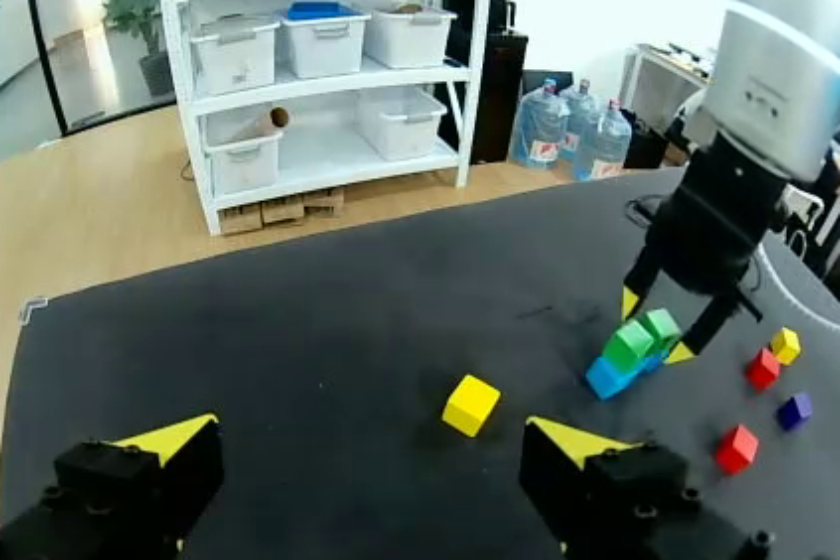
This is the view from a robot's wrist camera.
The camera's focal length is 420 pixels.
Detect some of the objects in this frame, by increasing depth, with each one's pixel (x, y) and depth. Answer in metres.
yellow cube: [473, 400], 0.288 m
light blue block: [604, 378], 0.309 m
white plastic bin: [233, 52], 1.169 m
white plastic bin: [312, 46], 1.259 m
white plastic bin: [400, 40], 1.347 m
white metal shelf: [372, 76], 1.373 m
white plastic bin: [237, 163], 1.445 m
white plastic bin: [400, 124], 1.580 m
white metal shelf: [322, 155], 1.682 m
large water bottle: [604, 145], 1.738 m
large water bottle: [539, 128], 1.856 m

